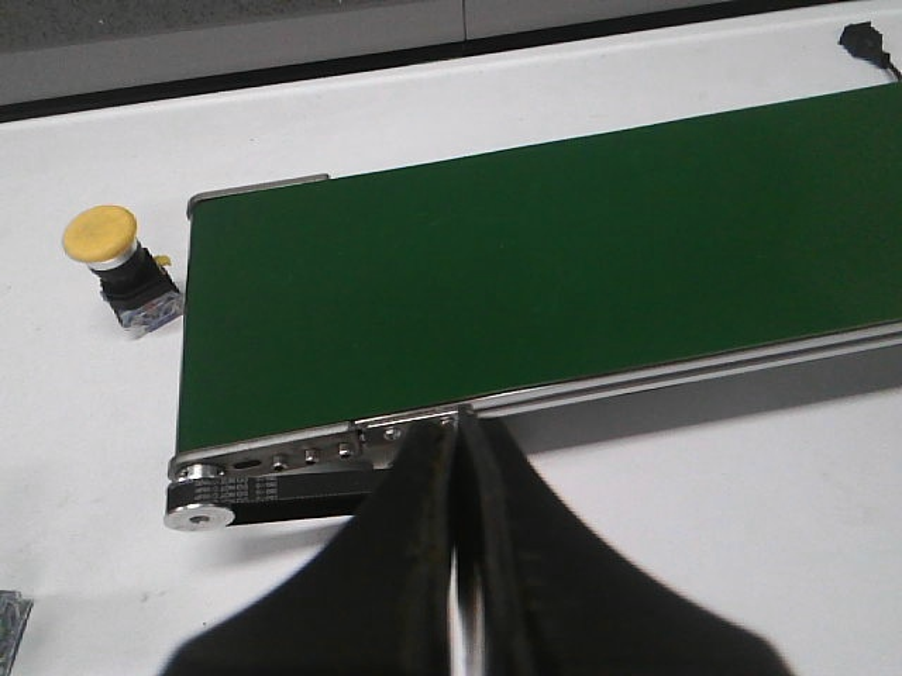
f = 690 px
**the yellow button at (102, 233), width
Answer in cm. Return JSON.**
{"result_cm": 3.7}

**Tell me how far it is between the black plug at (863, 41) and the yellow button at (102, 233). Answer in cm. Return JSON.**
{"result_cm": 53.6}

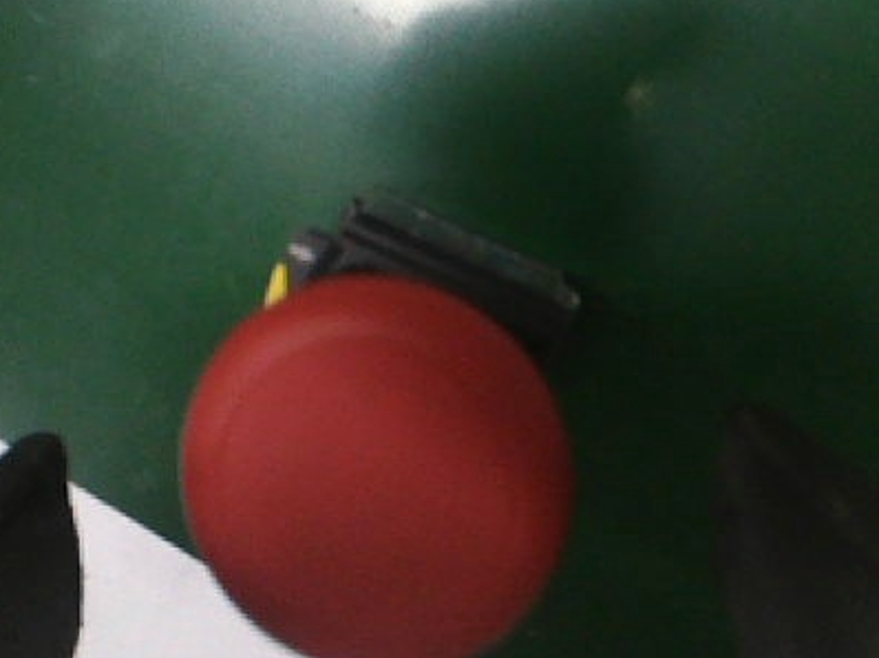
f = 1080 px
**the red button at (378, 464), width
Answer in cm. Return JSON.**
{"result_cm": 3.9}

